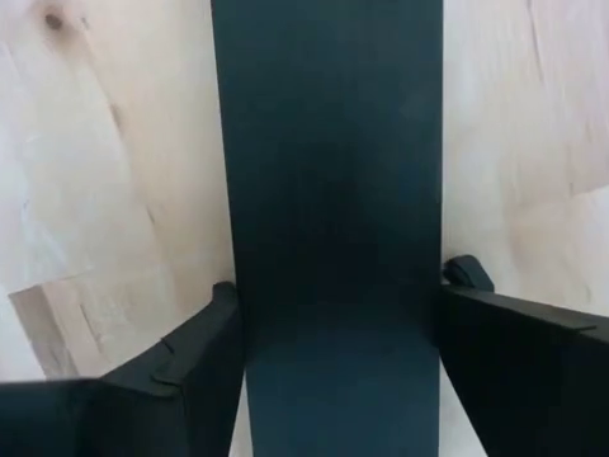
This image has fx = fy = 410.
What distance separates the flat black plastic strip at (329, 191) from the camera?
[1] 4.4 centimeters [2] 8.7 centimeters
[2] 8.7 centimeters
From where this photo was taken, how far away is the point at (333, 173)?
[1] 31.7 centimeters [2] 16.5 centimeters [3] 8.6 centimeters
[3] 8.6 centimeters
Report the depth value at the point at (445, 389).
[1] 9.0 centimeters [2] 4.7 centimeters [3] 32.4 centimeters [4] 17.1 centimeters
[1] 9.0 centimeters
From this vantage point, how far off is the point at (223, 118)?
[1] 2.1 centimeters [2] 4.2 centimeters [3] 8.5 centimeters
[3] 8.5 centimeters
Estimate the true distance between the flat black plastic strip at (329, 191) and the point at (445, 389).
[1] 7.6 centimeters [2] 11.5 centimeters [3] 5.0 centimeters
[3] 5.0 centimeters
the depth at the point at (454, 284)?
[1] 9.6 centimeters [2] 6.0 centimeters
[1] 9.6 centimeters
